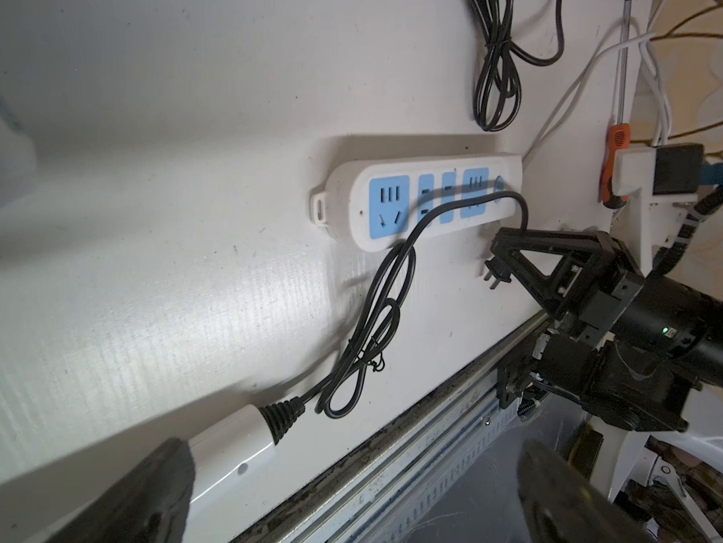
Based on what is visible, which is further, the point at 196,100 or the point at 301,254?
the point at 301,254

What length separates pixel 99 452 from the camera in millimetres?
160

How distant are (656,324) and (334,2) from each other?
12.11 inches

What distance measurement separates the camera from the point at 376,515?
32.1 cm

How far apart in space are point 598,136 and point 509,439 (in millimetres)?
413

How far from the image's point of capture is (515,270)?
31.6 centimetres

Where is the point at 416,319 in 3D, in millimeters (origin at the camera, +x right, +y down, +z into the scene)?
(49, 40, 297)

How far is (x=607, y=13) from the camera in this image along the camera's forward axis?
391 millimetres

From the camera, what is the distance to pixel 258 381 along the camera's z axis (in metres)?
0.208

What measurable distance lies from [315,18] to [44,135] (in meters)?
0.134

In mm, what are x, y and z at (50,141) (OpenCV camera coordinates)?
(-119, -47, 124)

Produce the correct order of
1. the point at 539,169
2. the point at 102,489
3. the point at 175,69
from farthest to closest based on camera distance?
the point at 539,169 → the point at 102,489 → the point at 175,69

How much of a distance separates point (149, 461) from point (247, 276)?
114 millimetres

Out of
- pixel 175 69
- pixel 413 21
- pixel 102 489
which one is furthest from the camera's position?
pixel 413 21

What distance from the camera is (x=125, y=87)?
0.134m

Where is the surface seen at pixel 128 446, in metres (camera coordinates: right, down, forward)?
(-0.119, 0.083, 0.168)

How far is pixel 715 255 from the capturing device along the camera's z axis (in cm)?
55.4

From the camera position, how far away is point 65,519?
15.8cm

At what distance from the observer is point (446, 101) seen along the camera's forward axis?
255 mm

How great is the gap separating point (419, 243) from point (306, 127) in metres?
0.128

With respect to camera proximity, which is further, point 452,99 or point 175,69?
point 452,99

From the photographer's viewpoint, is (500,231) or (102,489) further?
(500,231)

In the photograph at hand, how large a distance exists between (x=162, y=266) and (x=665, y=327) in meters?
0.344
